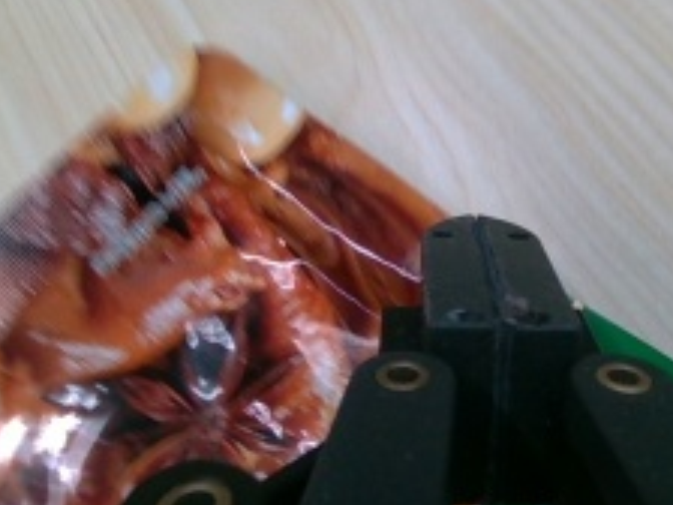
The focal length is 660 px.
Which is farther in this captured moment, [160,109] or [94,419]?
[160,109]

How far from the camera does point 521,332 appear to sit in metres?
0.071

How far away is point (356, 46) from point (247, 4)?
3.0cm

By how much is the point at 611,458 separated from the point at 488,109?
94 mm

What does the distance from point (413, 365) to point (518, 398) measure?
0.013 metres

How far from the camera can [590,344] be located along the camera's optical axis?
7.8cm

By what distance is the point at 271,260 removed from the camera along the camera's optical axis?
0.125 m

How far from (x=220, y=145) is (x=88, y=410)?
0.183 feet

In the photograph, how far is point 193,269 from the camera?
126mm

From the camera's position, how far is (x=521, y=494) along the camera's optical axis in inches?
2.95

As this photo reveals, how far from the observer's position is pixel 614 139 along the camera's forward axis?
0.130m

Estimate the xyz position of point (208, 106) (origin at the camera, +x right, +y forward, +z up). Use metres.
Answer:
(-0.027, 0.143, 0.031)

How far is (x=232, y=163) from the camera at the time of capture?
135 millimetres

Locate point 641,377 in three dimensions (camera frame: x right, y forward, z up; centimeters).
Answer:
(3.2, 6.7, -1.3)

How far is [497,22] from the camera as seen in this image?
0.147 meters

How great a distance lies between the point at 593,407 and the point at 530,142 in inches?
3.19

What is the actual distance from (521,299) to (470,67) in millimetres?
81

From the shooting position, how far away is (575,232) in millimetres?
122

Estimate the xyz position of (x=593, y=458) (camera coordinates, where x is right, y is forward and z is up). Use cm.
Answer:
(2.4, 6.0, -1.9)

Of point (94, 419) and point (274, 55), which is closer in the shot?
point (94, 419)

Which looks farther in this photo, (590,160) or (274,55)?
(274,55)
